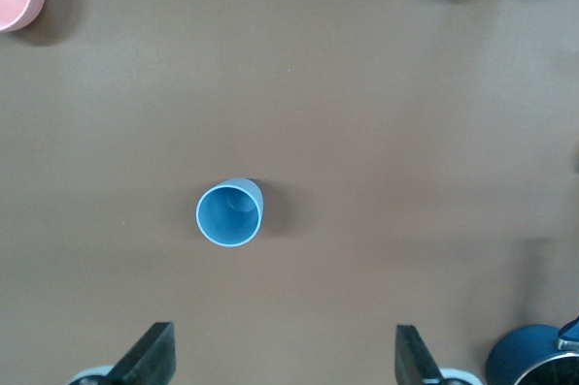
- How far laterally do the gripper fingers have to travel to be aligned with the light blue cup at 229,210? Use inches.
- For the fingers to line up with the light blue cup at 229,210, the hand should shift 4.3 inches left.
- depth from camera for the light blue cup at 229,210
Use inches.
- The distance between the lens and the light blue cup at 229,210 is 21.8 inches.
